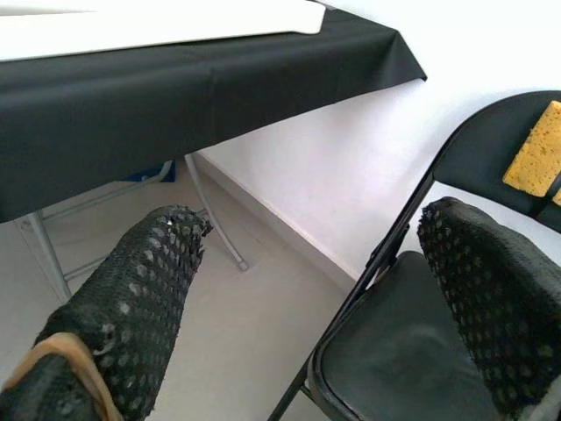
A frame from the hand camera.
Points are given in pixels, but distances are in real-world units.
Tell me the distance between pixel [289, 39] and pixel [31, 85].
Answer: 31.9 cm
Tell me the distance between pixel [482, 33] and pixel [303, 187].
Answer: 52.9 cm
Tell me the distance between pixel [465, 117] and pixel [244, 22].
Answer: 39.9 cm
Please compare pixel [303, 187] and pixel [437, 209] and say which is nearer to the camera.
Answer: pixel [437, 209]
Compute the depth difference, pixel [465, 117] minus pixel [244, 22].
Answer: 15.5 cm
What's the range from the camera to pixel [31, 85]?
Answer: 29.6 cm
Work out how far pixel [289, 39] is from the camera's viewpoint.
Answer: 48.9 cm
